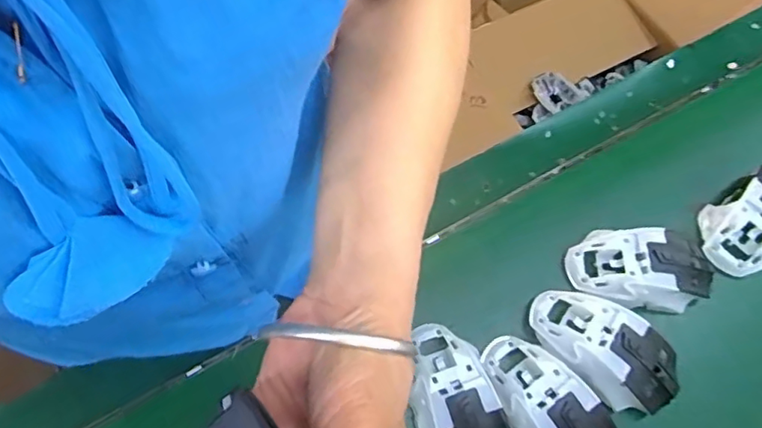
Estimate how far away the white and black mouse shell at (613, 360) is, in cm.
44.2
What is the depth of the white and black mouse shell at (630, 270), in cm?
47.1
